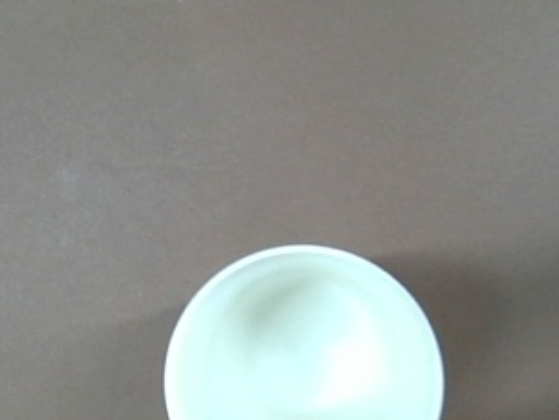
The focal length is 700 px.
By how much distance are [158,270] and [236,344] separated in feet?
0.141

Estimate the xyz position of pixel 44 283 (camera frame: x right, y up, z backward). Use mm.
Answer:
(-94, -29, -279)

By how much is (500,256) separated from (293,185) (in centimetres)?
8.5

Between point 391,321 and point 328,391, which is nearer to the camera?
point 391,321

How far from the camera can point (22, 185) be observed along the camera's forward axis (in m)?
0.282

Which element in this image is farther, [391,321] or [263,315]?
[263,315]

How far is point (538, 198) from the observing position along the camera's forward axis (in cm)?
27.3

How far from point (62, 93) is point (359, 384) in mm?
163

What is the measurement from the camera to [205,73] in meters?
0.282

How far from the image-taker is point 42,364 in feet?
0.908

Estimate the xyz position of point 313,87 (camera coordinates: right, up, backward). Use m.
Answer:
(0.013, 0.047, -0.280)

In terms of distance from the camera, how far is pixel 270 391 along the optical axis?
10.55 inches

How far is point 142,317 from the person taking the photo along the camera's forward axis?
276 millimetres

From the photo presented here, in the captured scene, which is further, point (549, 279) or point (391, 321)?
point (549, 279)

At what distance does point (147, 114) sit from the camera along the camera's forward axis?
28.2 cm

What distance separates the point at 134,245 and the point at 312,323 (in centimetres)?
7.6

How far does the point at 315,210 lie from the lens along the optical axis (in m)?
0.276

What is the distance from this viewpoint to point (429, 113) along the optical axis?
0.277 meters

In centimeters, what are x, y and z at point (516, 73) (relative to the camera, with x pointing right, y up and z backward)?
(9.2, 5.2, -27.7)

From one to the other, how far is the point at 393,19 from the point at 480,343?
13.0 cm

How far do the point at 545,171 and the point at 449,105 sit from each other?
4.5 centimetres
